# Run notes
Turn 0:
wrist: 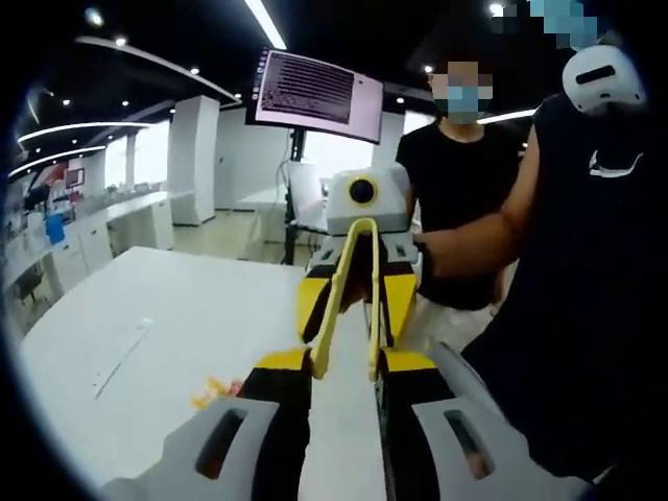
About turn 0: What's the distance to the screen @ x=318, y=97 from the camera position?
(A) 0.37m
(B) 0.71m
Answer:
B
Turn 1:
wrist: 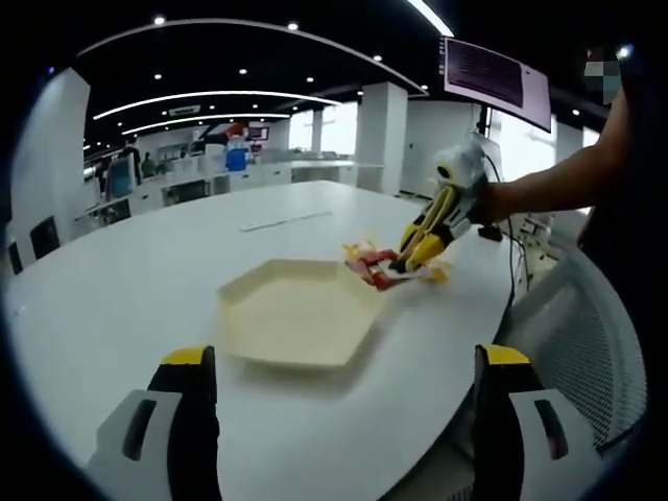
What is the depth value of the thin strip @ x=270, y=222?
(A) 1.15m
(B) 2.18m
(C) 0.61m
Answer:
C
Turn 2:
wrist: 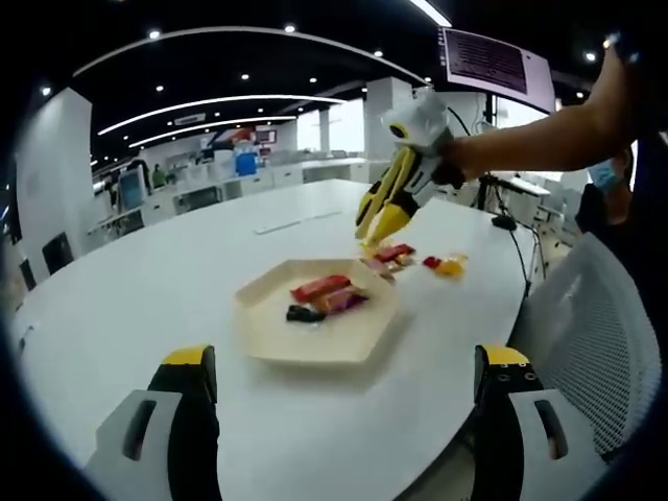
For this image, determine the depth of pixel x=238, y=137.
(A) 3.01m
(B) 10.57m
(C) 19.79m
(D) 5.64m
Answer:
D
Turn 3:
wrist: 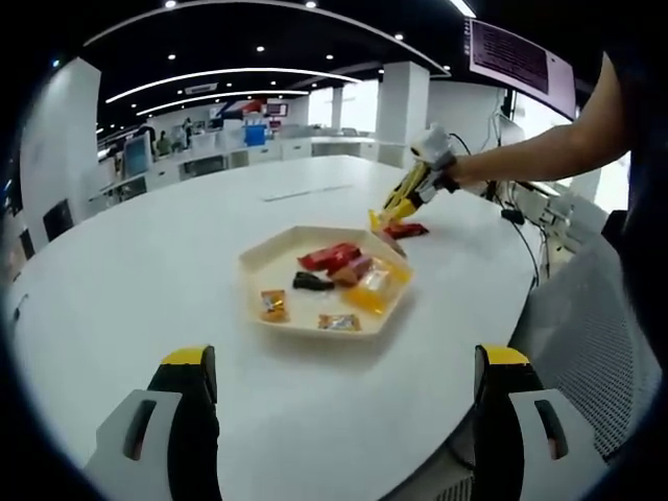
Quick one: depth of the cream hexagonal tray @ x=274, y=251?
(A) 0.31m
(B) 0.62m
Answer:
A
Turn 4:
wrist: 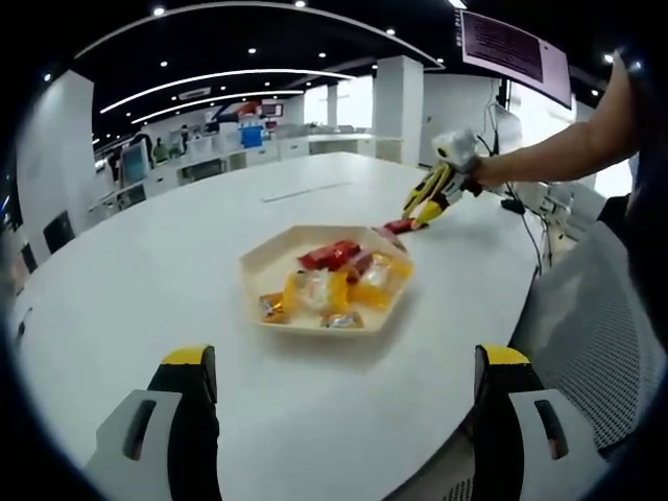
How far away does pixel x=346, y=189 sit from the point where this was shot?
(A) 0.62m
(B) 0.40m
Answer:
A
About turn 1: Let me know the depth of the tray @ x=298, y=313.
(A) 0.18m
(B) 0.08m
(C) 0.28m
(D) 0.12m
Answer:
C
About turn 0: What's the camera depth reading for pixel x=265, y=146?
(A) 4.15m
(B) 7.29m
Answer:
A
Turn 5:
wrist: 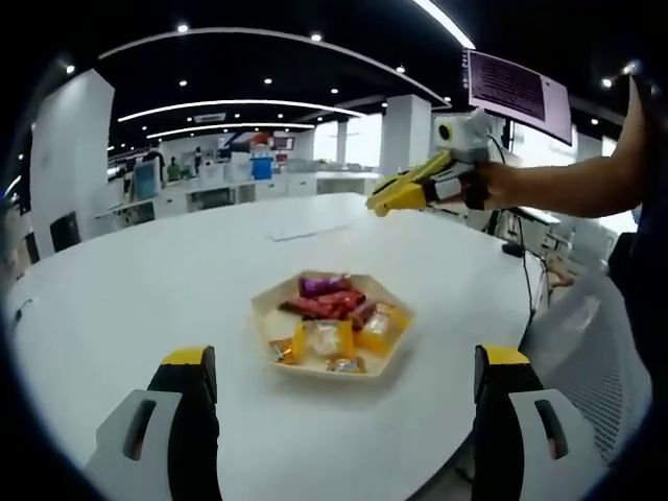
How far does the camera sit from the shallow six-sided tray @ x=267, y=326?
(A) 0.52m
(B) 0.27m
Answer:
B
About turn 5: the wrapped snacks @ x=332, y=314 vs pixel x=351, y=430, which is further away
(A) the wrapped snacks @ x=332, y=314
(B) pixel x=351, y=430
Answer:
A
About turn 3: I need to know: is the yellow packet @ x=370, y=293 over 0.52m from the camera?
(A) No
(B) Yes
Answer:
A
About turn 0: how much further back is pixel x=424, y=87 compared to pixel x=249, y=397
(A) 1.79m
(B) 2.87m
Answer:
B
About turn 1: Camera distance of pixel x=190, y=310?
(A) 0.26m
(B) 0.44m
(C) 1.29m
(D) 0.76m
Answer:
A
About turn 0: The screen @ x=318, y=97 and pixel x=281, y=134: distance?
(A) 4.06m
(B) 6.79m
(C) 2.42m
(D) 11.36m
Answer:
A
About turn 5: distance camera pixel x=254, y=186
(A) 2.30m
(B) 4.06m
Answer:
A
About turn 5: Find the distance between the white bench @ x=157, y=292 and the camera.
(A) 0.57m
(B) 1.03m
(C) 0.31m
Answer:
C
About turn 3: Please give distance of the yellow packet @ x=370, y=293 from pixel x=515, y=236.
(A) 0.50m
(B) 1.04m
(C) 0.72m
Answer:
A
